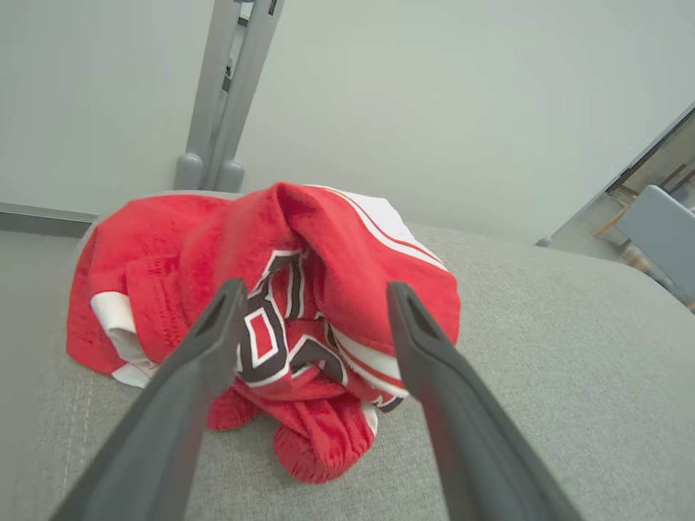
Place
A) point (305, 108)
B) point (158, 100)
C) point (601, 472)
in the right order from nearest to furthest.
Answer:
1. point (601, 472)
2. point (158, 100)
3. point (305, 108)

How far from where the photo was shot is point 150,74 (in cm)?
48.6

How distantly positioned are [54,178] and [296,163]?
0.410m

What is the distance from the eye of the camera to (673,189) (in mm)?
2951

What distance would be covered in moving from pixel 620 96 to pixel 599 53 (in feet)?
0.441

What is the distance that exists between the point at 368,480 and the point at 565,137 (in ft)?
2.748

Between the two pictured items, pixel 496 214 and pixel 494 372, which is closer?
pixel 494 372

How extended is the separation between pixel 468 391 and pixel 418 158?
0.707 meters

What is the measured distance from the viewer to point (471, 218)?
88.5 centimetres

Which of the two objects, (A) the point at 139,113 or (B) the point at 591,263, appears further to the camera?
(B) the point at 591,263

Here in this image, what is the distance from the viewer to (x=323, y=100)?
59.9 cm

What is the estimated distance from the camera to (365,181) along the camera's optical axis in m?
0.736

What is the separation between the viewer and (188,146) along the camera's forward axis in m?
0.574

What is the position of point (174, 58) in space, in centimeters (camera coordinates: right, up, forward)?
(-24.3, 28.5, 48.4)

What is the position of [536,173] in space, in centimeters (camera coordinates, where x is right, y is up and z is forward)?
(41.6, 19.2, 84.5)

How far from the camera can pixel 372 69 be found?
0.587 metres

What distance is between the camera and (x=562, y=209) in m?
0.953

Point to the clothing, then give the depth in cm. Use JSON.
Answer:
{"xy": [347, 239], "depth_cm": 13.3}
